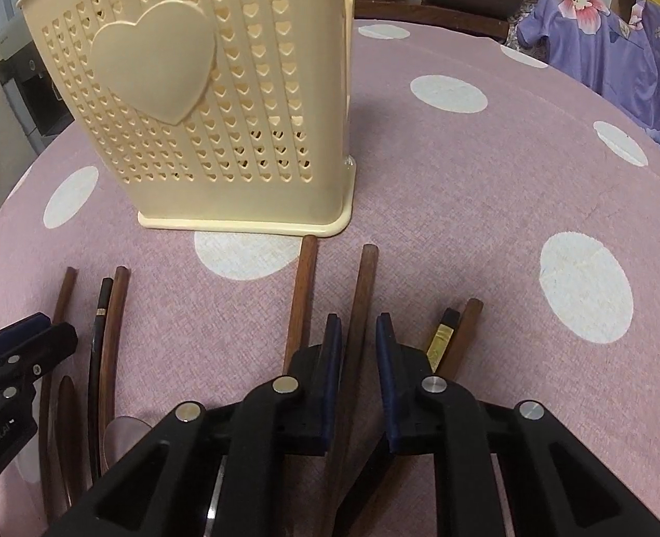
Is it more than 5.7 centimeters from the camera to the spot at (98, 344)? yes
